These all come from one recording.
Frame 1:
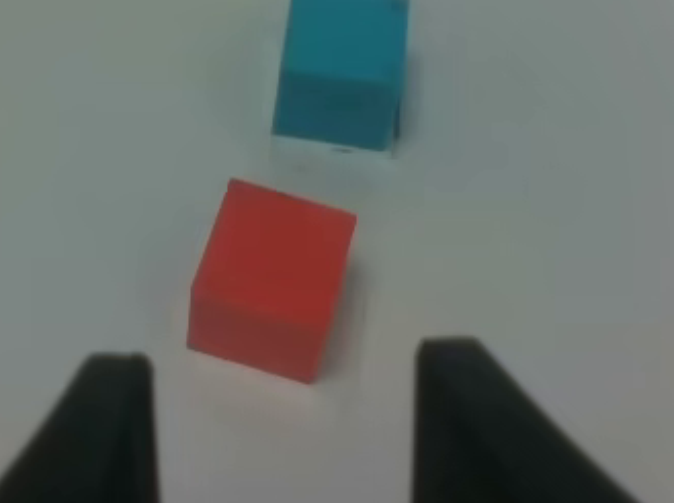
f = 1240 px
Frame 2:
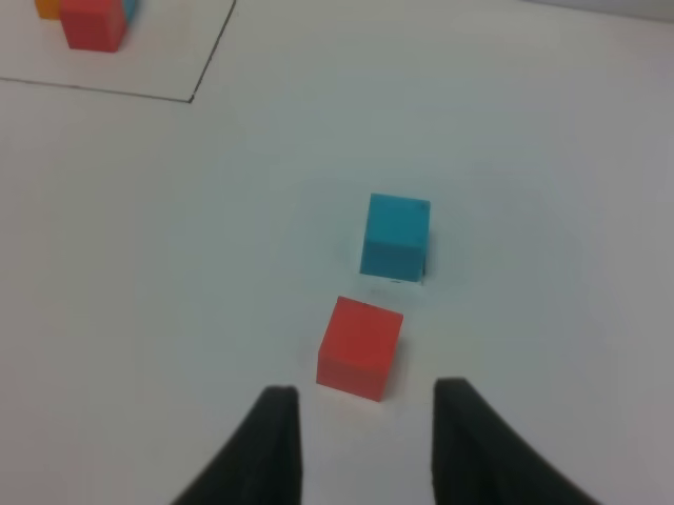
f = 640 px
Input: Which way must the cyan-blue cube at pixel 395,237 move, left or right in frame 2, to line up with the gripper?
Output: Left
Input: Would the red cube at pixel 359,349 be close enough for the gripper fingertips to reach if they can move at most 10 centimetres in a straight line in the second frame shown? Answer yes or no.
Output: No
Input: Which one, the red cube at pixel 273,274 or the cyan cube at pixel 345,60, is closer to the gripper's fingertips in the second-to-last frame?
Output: The red cube
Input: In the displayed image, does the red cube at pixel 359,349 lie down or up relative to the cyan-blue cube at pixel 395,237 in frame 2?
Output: Down
